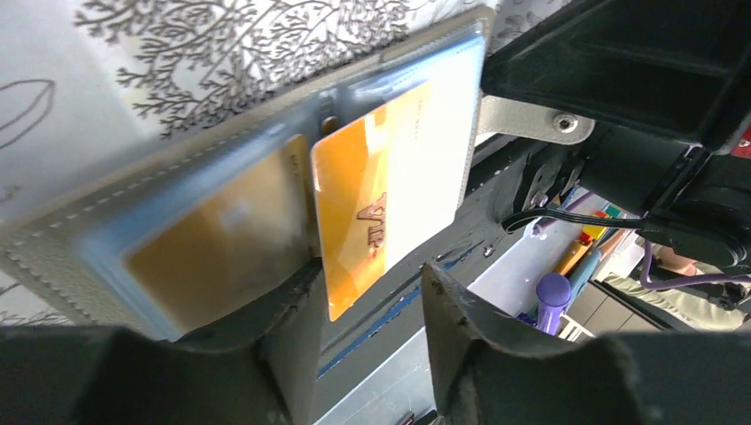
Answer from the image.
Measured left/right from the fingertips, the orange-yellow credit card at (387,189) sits 6 millimetres right.
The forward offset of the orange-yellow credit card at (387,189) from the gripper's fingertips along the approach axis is 16 millimetres.
